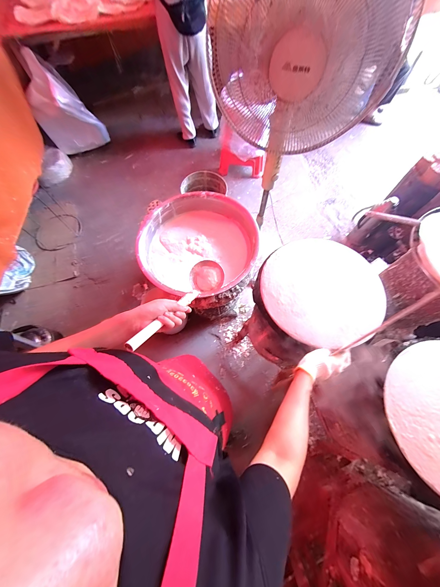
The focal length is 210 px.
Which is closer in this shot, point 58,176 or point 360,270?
point 360,270

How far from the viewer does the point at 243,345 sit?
1.460m

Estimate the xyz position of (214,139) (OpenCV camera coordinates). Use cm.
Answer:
(-6.4, -175.4, 241.9)

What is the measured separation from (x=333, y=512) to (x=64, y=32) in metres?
3.366

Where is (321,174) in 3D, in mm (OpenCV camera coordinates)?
(1085, -1269, 2267)

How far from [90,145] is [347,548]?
10.913 feet

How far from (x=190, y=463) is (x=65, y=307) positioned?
180.2 centimetres

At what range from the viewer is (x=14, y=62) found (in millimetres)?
1455

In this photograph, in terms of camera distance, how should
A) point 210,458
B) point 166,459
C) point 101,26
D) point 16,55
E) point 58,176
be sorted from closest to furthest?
point 166,459
point 210,458
point 16,55
point 101,26
point 58,176

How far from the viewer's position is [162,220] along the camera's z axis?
1.048 metres

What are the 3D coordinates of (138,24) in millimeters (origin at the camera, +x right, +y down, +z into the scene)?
(-625, -2069, 1636)

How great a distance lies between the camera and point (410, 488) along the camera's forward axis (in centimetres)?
111.3

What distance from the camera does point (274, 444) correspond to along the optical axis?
1.252 feet

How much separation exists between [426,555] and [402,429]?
1.095ft

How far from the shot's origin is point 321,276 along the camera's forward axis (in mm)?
691

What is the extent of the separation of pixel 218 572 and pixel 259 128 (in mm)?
2294

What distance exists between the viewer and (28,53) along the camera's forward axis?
142.6cm

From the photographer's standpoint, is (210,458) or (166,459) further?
(210,458)

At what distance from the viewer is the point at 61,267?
5.688 ft

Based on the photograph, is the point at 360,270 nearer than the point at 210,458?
No

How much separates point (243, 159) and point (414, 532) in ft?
8.224

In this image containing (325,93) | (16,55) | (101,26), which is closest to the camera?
(325,93)

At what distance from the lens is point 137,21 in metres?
1.604
